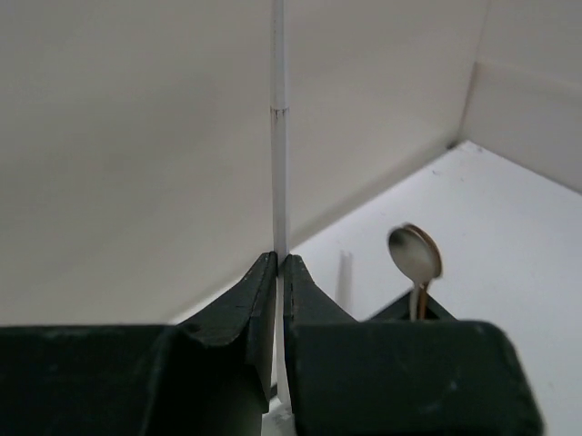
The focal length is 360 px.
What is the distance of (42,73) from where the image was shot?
255mm

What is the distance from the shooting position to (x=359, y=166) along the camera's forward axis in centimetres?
53.7

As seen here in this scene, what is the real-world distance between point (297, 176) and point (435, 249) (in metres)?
0.237

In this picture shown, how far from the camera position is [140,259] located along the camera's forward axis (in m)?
0.397

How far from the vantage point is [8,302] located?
0.336 meters

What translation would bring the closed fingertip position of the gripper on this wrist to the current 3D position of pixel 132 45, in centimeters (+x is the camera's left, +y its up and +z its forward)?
(12.2, 15.6, 12.9)

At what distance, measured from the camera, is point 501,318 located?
41.4 cm

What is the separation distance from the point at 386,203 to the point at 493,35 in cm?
28.9

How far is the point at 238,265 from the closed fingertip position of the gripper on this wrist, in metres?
0.364

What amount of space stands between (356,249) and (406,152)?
19.7cm

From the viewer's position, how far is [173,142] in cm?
34.2

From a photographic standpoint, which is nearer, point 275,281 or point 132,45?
point 275,281

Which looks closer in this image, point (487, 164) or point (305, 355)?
point (305, 355)

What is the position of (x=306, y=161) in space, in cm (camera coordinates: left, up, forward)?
(-1.7, 8.1, 46.4)

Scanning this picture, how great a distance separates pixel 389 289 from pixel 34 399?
461 mm

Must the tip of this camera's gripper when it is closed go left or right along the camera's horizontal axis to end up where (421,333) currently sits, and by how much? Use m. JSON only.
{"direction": "right", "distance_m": 0.018}

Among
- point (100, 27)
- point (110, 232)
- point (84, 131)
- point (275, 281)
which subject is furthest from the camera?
point (110, 232)

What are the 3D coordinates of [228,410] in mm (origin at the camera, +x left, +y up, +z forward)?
(11, -32, 60)

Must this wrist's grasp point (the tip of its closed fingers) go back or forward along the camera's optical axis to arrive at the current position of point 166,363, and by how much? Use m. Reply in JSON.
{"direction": "back", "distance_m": 0.115}

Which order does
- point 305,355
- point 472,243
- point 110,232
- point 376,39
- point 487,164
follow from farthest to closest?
point 487,164 > point 472,243 > point 376,39 > point 110,232 > point 305,355

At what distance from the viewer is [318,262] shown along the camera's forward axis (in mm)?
505

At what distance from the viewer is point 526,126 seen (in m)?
0.547

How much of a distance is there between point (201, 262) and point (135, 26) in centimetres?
27.4

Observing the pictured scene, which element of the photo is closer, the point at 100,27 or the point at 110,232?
the point at 100,27

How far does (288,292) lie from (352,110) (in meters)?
0.403

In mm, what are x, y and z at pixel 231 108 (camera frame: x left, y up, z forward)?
(63, 116, 359)

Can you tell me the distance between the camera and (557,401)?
0.350m
